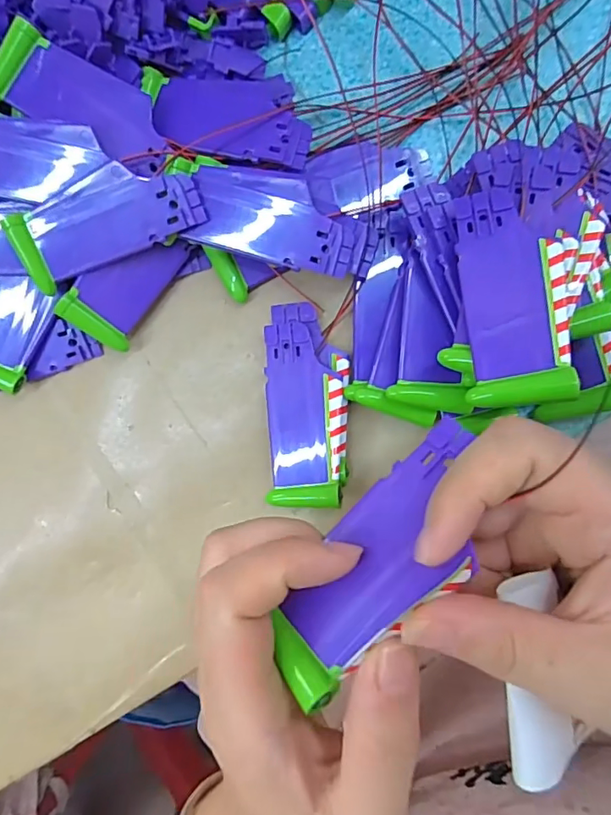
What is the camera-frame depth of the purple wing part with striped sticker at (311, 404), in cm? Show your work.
Edge pixels: (306, 302), (306, 507)
Actual span across the view ≈ 10.2 cm
Apparent span = 507 - 302 = 205 px
Focal length ≈ 510 px
Distance from the camera = focal length × actual span / apparent span = 510 × 10.2 / 205 = 25.4 cm
